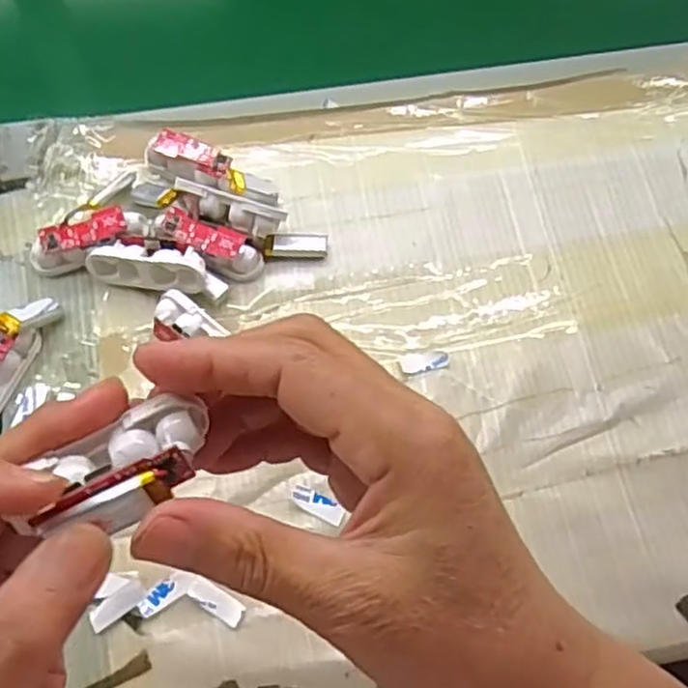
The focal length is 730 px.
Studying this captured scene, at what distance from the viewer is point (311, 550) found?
0.192 metres

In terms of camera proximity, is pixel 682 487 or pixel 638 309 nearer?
pixel 682 487

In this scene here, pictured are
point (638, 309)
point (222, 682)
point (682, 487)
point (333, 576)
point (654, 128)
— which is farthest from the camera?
point (654, 128)

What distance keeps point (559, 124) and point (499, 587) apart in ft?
1.089

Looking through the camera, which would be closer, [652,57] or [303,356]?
[303,356]

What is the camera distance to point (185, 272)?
0.372 m

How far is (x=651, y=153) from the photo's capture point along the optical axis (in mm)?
438

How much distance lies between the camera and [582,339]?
0.388 meters

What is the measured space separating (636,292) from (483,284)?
8.4 centimetres

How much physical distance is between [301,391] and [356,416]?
1.7cm

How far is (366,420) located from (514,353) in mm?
206

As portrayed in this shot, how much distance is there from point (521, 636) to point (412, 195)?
27.9 centimetres

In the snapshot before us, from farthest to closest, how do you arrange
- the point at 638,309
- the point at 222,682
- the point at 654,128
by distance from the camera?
the point at 654,128 → the point at 638,309 → the point at 222,682

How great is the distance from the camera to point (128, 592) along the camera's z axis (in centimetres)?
32.6

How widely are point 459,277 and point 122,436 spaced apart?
9.36 inches

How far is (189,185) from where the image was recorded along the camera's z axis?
0.392 m

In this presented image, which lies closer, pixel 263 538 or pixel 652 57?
pixel 263 538

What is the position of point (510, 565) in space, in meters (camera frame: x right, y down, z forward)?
(0.045, 0.060, 0.198)

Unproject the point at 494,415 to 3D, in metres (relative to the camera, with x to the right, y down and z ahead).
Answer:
(0.076, 0.036, 0.369)

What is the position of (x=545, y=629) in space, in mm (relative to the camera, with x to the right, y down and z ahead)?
(55, 77, 198)

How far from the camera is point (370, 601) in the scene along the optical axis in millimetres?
186

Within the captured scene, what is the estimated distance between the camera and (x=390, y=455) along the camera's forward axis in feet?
0.634

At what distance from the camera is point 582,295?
399 mm
